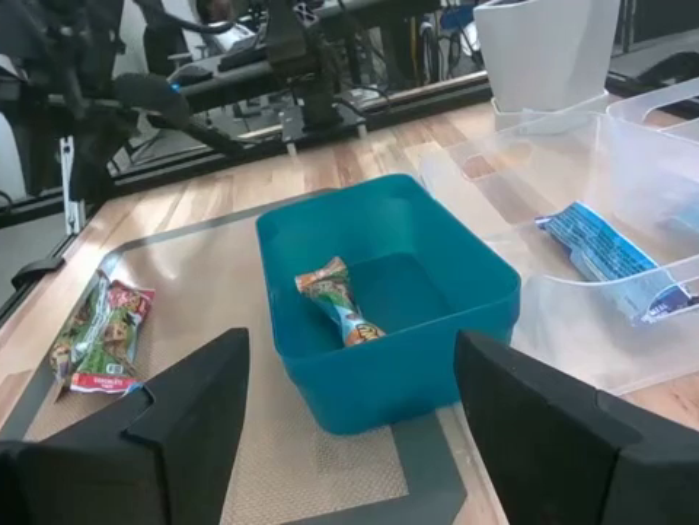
> Which is farther away in this picture, the spot at pixel x=54, y=137 or the teal tray located at x=482, y=312?
The spot at pixel x=54, y=137.
> how far the spot at pixel x=9, y=69 from the teal tray located at x=482, y=312
(Unit: cm) A rough figure will do.
40 cm.
> distance from camera to the spot at pixel x=166, y=328? (Unit: cm) A rough figure will do.
38 cm.
> Estimate depth: the spot at pixel x=321, y=490. (Unit: cm) A rough figure will do.
23 cm.
> The spot at pixel x=9, y=69 farther than the spot at pixel x=201, y=471 by? (Unit: cm) A rough figure will do.
28 cm.
> How far is the spot at pixel x=404, y=274 from where the picture was taken? (Unit: cm) A rough figure will do.
38 cm.
